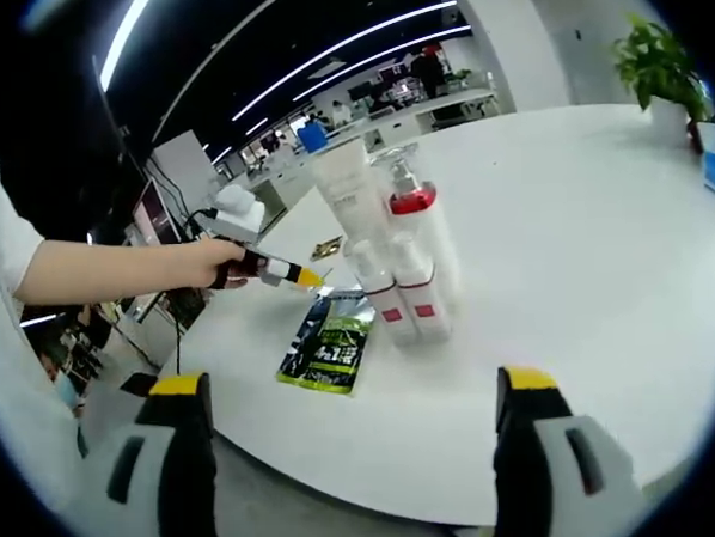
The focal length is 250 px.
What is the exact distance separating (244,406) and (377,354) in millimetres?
185

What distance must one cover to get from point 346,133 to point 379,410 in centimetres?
323.5

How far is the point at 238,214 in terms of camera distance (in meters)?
0.31

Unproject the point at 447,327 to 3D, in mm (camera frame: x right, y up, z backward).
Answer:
(82, -54, -214)

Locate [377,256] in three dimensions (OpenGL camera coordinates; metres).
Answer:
(0.015, 0.009, -0.188)

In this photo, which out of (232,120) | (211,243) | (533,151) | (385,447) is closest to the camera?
(385,447)

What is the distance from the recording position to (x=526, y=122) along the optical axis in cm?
60.4

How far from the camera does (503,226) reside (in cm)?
30.2

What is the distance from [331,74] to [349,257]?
5.52 meters

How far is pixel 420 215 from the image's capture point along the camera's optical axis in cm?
19.3

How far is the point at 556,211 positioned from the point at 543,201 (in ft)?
0.12

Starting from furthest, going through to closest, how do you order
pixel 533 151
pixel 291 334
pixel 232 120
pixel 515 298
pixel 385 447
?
pixel 232 120 > pixel 533 151 > pixel 291 334 > pixel 515 298 > pixel 385 447

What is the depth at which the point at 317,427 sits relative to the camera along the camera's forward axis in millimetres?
205

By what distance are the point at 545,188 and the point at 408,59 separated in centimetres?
493.0

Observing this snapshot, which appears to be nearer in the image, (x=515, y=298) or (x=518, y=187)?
(x=515, y=298)

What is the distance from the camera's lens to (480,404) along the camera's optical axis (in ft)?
0.52

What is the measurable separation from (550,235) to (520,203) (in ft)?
0.31

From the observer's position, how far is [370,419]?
0.632 ft

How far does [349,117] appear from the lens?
404.3cm

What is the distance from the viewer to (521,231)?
27.8 cm

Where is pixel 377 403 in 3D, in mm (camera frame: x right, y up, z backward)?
(18, -122, -203)

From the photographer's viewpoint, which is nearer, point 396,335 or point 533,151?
point 396,335
